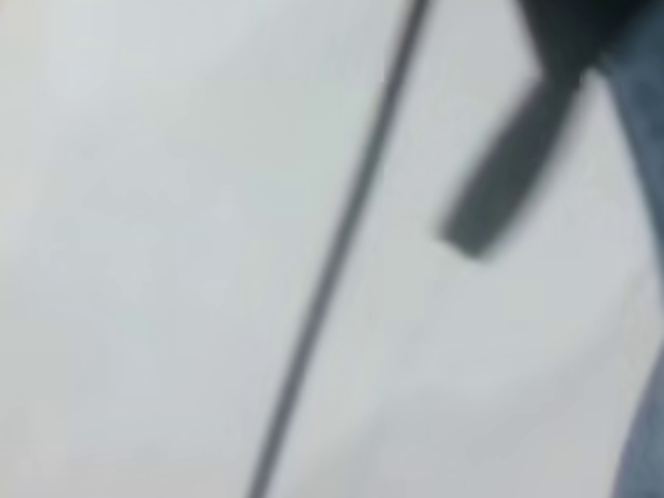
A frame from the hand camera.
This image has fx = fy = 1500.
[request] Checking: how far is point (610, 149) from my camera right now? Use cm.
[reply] 43 cm
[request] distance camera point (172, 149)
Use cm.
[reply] 62 cm
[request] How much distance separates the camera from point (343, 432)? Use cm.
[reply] 49 cm
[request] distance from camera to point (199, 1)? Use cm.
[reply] 62 cm
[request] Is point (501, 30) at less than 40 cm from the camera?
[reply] no
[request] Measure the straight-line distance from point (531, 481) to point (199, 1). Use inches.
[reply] 11 in
